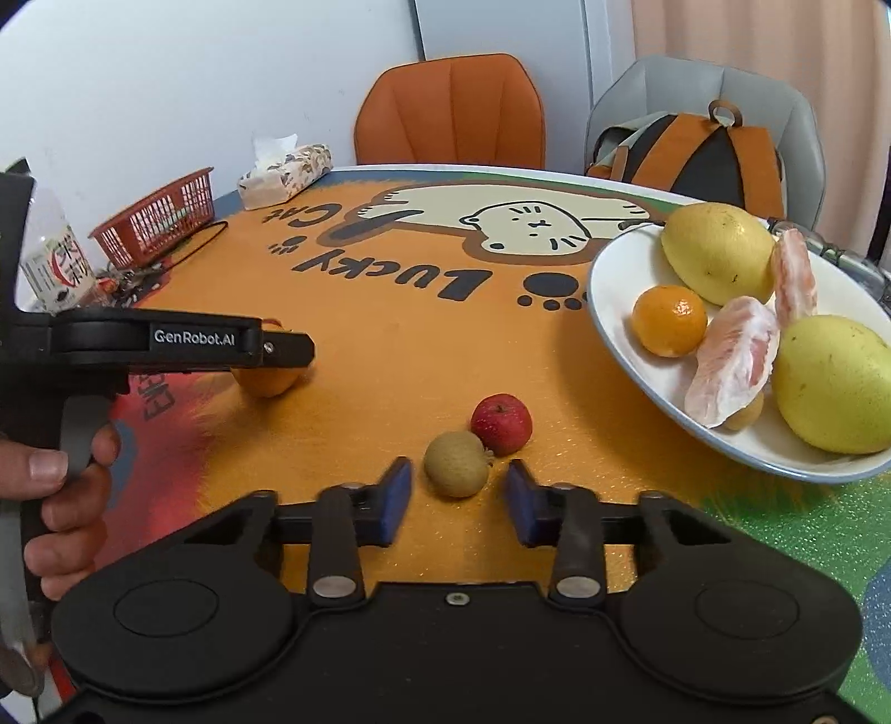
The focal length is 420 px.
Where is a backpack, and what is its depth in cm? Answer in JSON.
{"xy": [688, 154], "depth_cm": 52.3}
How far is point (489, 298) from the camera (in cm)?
27.0
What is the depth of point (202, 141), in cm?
61.6
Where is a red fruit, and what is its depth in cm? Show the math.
Pixel: (499, 421)
Opposite edges: (480, 401), (523, 444)
Apparent size = √((523 − 480)² + (444 − 401)²) = 61 px
Real size ≈ 2.6 cm
Depth = focal length × real size / apparent size = 420 × 2.6 / 61 = 17.9 cm
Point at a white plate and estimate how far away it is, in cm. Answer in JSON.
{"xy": [632, 265], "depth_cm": 22.8}
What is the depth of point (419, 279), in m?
0.300
